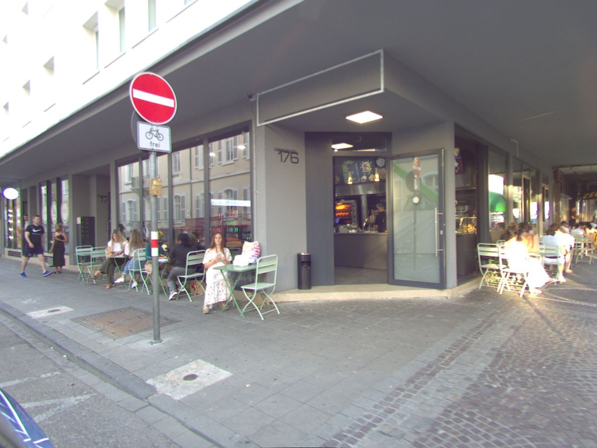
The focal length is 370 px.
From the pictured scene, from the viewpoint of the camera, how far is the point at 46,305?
704cm

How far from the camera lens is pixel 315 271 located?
6760 millimetres

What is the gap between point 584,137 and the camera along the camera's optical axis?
9.80 m

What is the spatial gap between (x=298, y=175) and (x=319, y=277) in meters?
1.84

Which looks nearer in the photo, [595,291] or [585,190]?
[595,291]

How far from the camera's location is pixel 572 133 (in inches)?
370

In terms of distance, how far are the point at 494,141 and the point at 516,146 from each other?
81.5 inches

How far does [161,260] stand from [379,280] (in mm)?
4140

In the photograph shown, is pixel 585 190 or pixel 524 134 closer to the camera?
pixel 524 134

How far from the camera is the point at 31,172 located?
14.5 meters

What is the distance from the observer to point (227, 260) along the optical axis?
6.31 metres

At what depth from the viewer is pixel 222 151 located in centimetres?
2660

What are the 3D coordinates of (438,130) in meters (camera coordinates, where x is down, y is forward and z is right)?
(-1.56, 6.35, 2.41)

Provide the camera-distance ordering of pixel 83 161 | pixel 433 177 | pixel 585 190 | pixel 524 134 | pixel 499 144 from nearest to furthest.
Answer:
pixel 433 177 < pixel 499 144 < pixel 524 134 < pixel 83 161 < pixel 585 190

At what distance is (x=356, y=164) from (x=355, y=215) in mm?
1657

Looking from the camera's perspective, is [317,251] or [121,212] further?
[121,212]

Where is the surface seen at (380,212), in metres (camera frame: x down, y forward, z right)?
(-0.35, 12.13, 2.67)

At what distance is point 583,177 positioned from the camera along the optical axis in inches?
716

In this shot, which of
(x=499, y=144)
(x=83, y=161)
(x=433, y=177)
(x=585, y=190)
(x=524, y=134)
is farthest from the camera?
(x=585, y=190)

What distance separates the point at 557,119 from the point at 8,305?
11912 millimetres

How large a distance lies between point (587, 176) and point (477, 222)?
1328 cm

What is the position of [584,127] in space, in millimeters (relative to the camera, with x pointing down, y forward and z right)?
(-2244, 8764, 6857)

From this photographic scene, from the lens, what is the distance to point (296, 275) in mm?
6543
